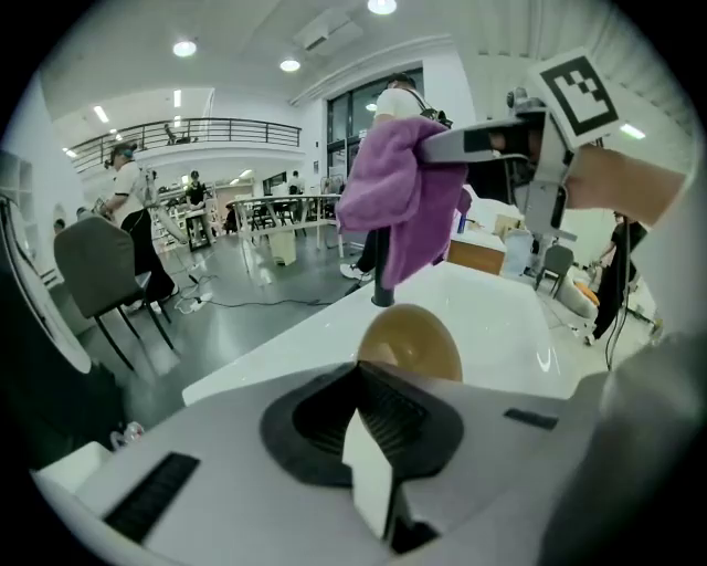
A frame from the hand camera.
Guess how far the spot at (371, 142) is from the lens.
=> 5.6 in
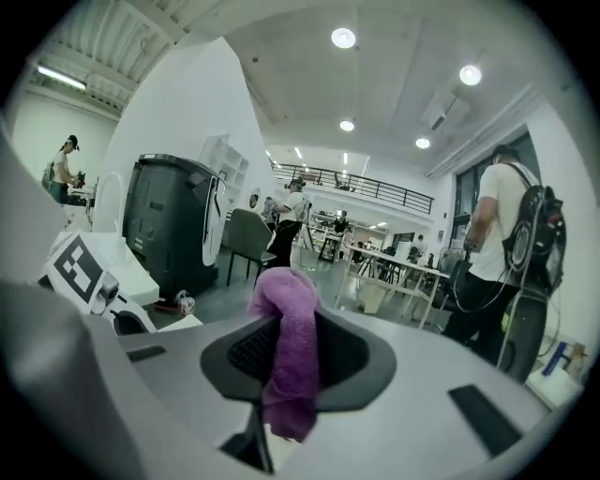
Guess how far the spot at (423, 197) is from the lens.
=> 160.2 in
